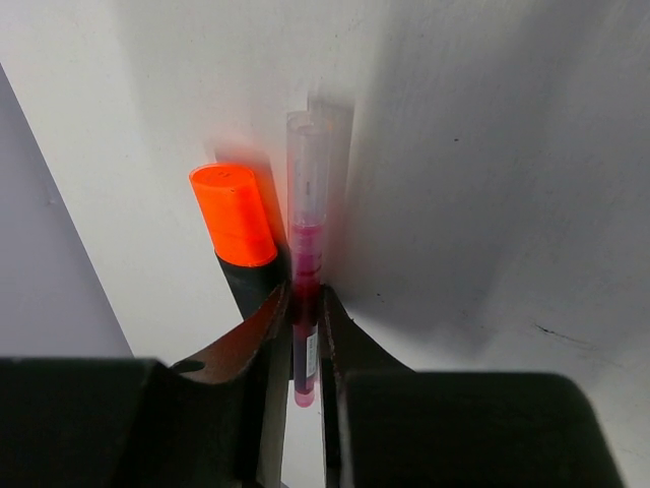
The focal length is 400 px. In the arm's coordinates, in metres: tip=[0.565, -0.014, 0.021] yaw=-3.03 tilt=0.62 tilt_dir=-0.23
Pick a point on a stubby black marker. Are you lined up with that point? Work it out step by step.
Stubby black marker: pixel (239, 234)
Spot straight below the gripper: (315, 286)
Offset right in the picture ≈ -0.018 m
Offset up in the picture ≈ 0.028 m
Picture right, in the arm's axes = (cos(yaw), sin(yaw)) = (cos(-3.03), sin(-3.03)) = (-0.994, -0.111)
Picture up, in the arm's axes = (-sin(yaw), cos(yaw)) = (0.111, -0.994)
Move = offset right × picture right + offset up × picture up = -0.018 × (-0.994, -0.111) + 0.028 × (0.111, -0.994) = (0.021, -0.026) m
New position = tip + move = (0.565, -0.014) + (0.021, -0.026) = (0.586, -0.040) m
Distance to move = √(0.021² + (-0.026)²) = 0.033 m
Lined up (within 0.02 m)? 0.033 ≥ 0.02, so no
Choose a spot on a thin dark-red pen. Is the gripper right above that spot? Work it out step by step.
Thin dark-red pen: pixel (306, 255)
Spot straight below the gripper: (315, 286)
Offset right in the picture ≈ 0.005 m (as if seen from straight overhead; perspective puts the point's pixel left of the landing spot)
Offset up in the picture ≈ 0.026 m
Picture right, in the arm's axes = (cos(yaw), sin(yaw)) = (cos(-3.03), sin(-3.03)) = (-0.994, -0.111)
Picture up, in the arm's axes = (-sin(yaw), cos(yaw)) = (0.111, -0.994)
Move = offset right × picture right + offset up × picture up = 0.005 × (-0.994, -0.111) + 0.026 × (0.111, -0.994) = (-0.002, -0.026) m
New position = tip + move = (0.565, -0.014) + (-0.002, -0.026) = (0.563, -0.040) m
Distance to move = √((-0.002)² + (-0.026)²) = 0.026 m
Lined up (within 0.02 m)? 0.026 ≥ 0.02, so no
